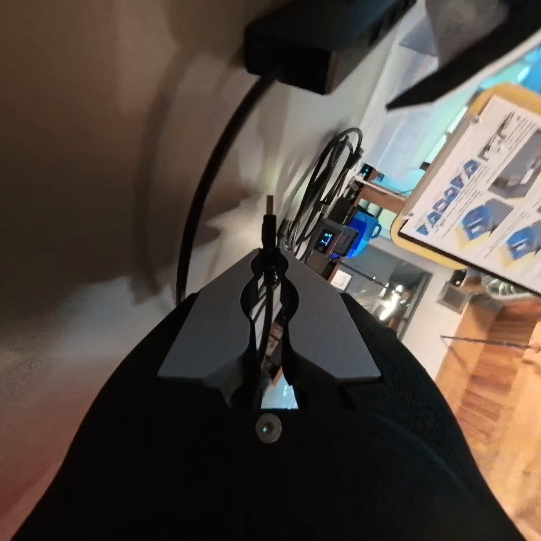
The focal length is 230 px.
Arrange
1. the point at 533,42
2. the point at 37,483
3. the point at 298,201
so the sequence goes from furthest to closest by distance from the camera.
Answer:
the point at 298,201 > the point at 533,42 > the point at 37,483

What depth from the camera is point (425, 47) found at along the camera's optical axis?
24.2cm

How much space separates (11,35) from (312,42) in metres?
0.066

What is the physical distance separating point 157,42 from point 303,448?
9.3 cm

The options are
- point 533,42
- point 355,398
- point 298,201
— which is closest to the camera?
point 355,398

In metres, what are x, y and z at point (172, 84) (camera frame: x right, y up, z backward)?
(-0.025, 0.048, -0.058)

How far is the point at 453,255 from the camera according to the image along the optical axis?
55.5 centimetres

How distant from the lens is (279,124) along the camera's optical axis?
12.0cm

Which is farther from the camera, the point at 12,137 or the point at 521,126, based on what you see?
the point at 521,126

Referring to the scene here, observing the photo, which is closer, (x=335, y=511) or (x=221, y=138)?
(x=335, y=511)

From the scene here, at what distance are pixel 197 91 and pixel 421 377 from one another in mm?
104

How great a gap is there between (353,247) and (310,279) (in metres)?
1.983

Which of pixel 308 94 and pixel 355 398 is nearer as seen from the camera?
pixel 355 398

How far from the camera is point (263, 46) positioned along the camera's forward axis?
69 mm

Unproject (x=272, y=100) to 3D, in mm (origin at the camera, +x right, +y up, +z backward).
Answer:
(1, 76, -102)

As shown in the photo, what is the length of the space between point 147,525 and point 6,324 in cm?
5.2

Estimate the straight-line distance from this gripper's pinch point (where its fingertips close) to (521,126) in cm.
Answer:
61.1

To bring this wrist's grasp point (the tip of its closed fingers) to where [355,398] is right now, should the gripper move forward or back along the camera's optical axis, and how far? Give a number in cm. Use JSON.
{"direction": "back", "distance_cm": 9.4}

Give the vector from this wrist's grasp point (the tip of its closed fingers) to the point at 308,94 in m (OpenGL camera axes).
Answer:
(0.023, 0.089, 0.021)

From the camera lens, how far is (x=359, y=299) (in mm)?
4046

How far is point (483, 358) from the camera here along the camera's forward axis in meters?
3.361

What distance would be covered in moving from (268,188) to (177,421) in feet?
0.439

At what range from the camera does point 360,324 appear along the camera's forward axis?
8.1 centimetres

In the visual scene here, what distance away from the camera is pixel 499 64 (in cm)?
12.7

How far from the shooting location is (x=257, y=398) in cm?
10.4

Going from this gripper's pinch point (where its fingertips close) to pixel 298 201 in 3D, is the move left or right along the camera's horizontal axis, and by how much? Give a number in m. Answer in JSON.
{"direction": "right", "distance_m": 0.030}

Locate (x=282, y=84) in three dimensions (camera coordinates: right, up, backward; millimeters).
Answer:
(6, 84, -103)
